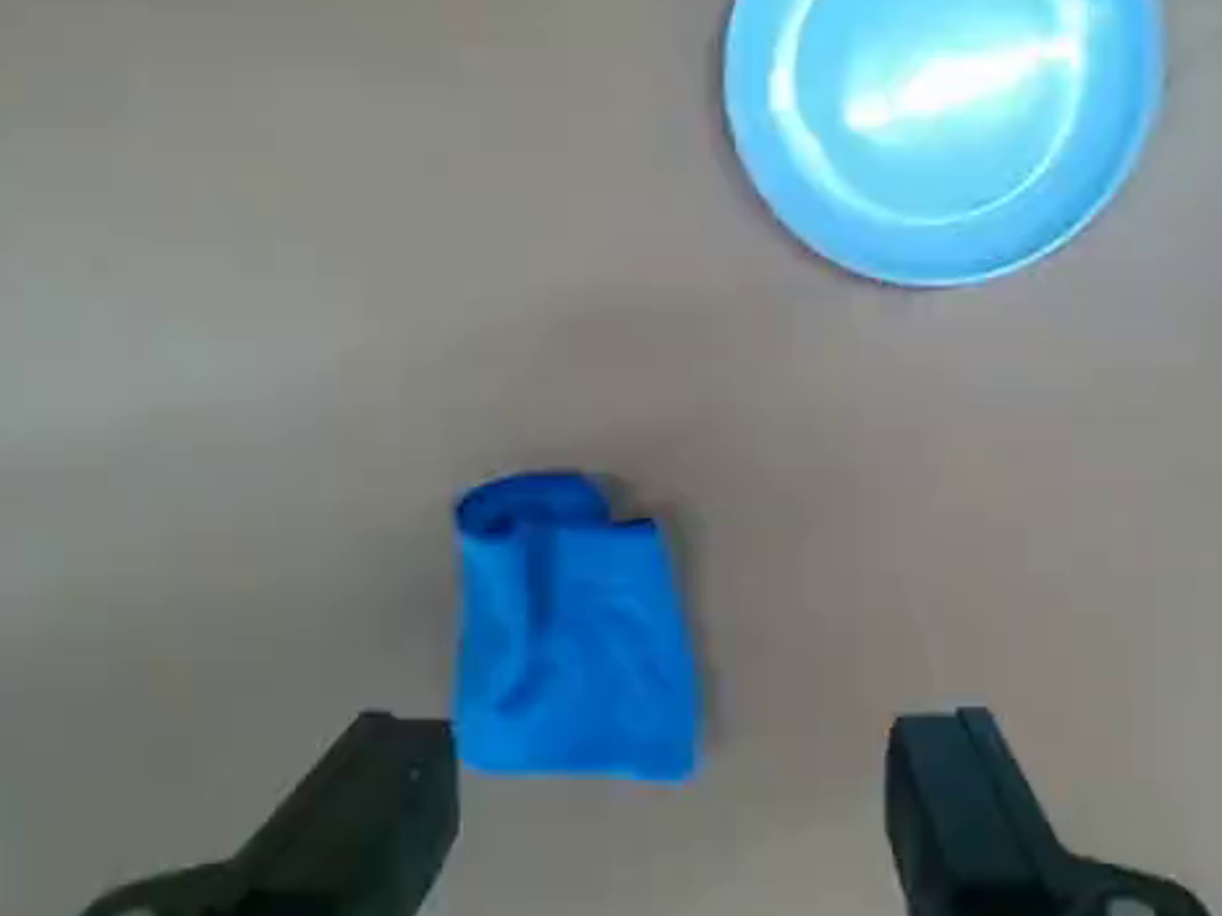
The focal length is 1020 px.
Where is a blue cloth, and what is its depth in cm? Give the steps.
Pixel: (574, 663)
Endpoints: (576, 475), (576, 773)
Size in pixels = 773 - 475 = 298 px
Real size ≈ 15.6 cm
Distance from the camera = focal length · real size / size in pixels = 1020 · 15.6 / 298 = 53.4 cm
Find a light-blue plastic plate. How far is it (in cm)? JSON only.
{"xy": [948, 51], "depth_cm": 48.0}
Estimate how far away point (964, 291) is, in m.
0.508
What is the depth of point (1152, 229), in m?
0.500
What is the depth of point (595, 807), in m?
0.567
